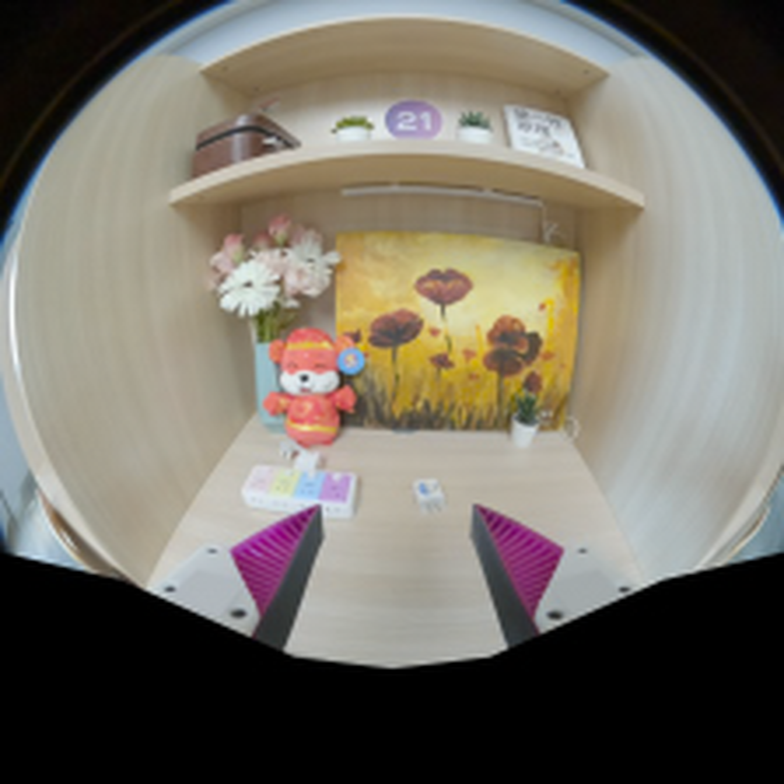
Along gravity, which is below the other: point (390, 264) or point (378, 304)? point (378, 304)
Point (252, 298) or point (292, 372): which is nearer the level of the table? point (292, 372)
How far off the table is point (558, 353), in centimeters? 18
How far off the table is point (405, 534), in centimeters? 0
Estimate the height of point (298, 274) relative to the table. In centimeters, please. 33
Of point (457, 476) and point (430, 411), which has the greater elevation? point (430, 411)
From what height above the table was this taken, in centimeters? 38
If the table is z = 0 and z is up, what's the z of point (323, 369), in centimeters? 16
